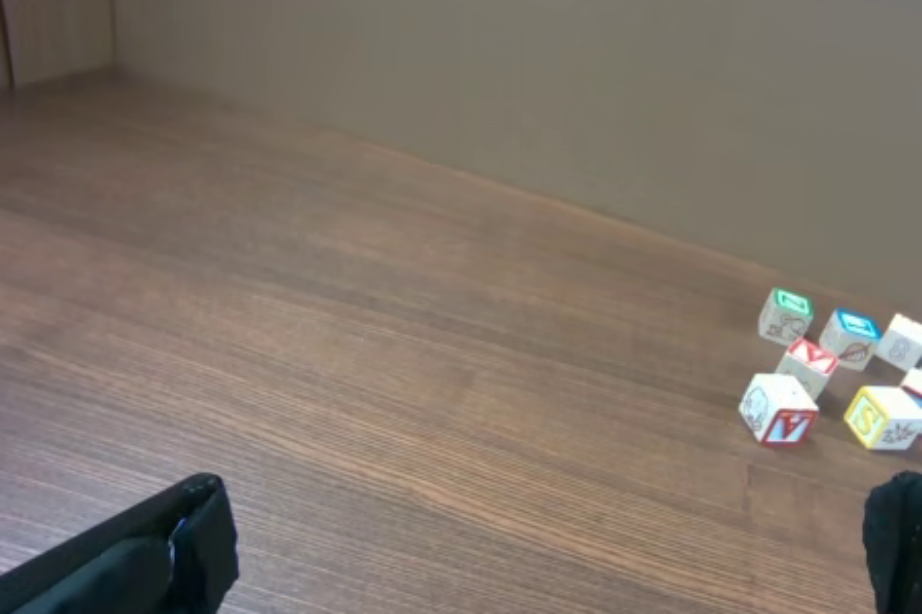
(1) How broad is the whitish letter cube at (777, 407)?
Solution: 4.4 cm
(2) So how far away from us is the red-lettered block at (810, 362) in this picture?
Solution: 43.4 cm
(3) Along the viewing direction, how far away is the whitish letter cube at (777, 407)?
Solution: 38.5 cm
